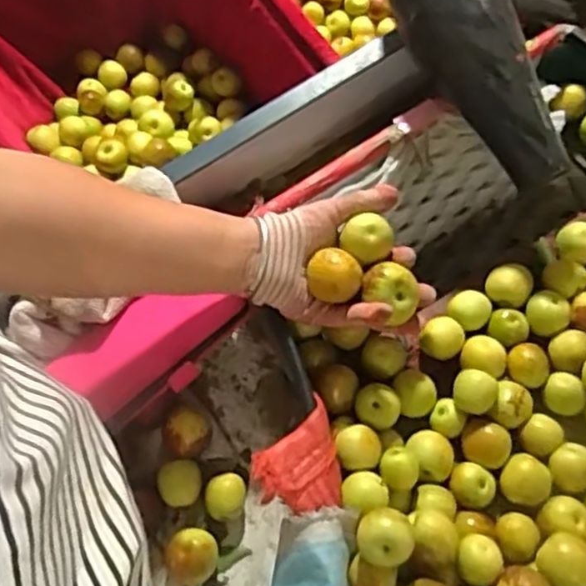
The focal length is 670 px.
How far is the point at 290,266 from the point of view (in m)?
0.52

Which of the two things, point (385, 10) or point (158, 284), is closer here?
point (158, 284)

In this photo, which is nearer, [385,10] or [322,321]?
[322,321]

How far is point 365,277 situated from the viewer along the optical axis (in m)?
0.51

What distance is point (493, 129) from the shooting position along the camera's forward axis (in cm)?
54.3

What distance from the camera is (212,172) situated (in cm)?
59.6

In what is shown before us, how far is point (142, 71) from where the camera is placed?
38.75 inches

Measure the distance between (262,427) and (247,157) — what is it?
0.799 feet

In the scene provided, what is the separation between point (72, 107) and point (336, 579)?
76.9 cm

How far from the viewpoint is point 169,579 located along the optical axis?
522 mm

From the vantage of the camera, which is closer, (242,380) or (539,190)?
(242,380)

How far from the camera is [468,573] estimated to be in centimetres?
47.8

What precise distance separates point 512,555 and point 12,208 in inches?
16.57

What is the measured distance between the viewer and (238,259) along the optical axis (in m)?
0.50

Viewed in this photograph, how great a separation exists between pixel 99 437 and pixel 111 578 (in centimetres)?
8.9

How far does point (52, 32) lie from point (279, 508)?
2.467ft

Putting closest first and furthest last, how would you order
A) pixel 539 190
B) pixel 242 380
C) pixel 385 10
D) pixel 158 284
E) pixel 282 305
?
pixel 158 284, pixel 282 305, pixel 242 380, pixel 539 190, pixel 385 10

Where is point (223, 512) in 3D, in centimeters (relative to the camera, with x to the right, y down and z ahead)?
(-5.5, 17.3, 53.3)

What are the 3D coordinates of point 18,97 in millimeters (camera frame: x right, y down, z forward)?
(-383, -273, 920)

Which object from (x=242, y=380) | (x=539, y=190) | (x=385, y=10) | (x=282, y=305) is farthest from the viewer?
(x=385, y=10)

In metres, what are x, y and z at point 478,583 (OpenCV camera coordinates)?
(0.130, 0.203, 0.475)

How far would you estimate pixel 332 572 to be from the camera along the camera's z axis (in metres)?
0.45

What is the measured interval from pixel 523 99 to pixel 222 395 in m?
0.35
